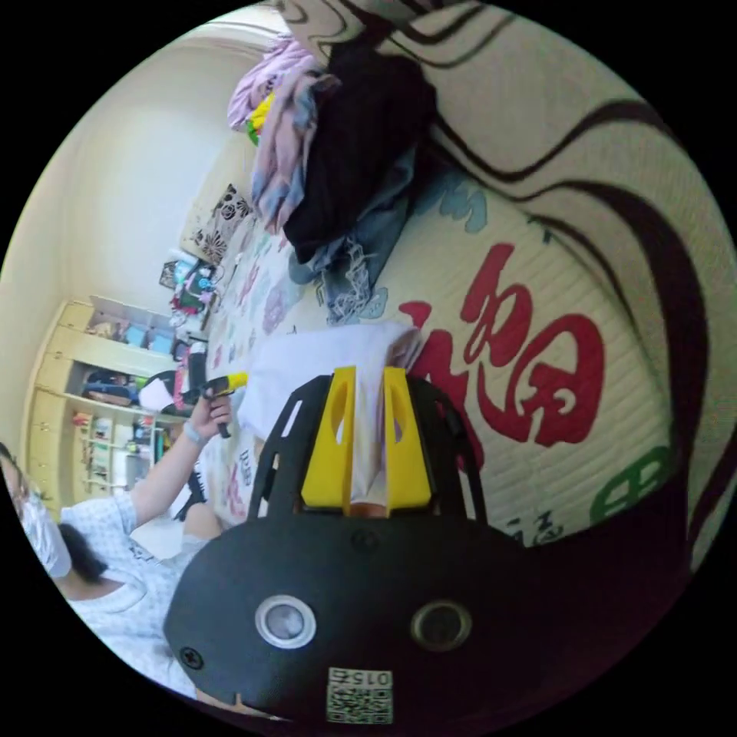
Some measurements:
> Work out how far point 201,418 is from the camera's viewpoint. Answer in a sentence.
Its depth is about 35.8 cm.
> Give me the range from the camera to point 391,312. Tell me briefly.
Looks like 18.0 cm.
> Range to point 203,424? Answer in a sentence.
That's 36.5 cm.
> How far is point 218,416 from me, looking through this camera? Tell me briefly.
Depth: 36.7 cm.
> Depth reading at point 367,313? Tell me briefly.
Roughly 19.6 cm from the viewpoint.
